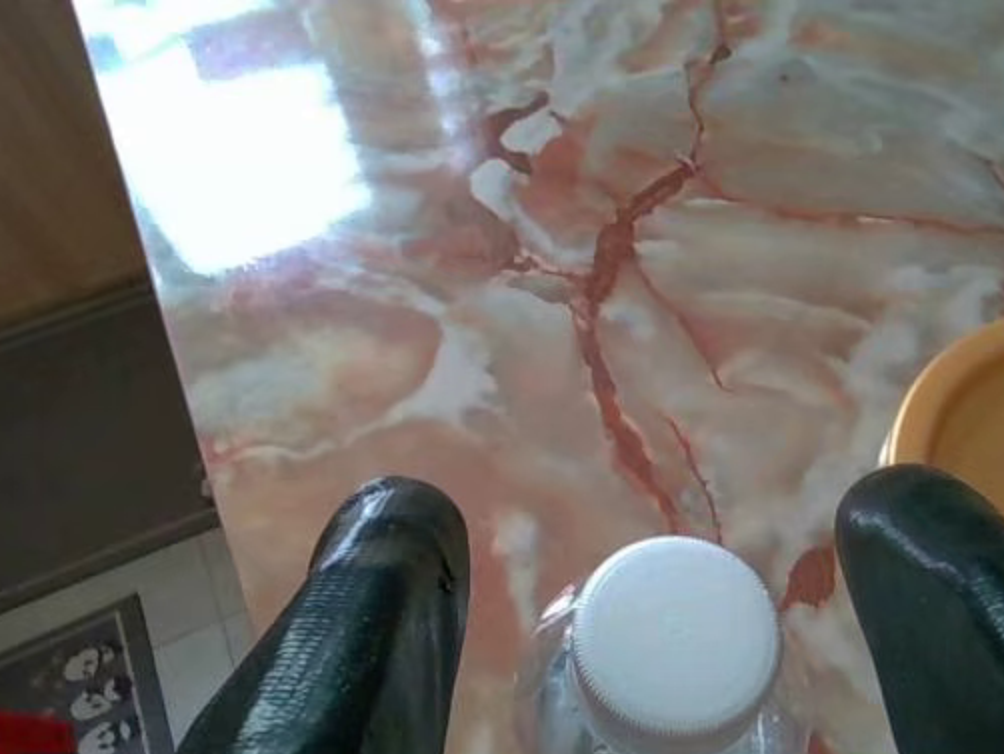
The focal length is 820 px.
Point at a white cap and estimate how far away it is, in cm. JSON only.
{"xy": [677, 635], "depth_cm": 11.0}
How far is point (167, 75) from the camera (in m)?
0.406
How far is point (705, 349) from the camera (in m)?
0.307
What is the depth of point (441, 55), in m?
0.406
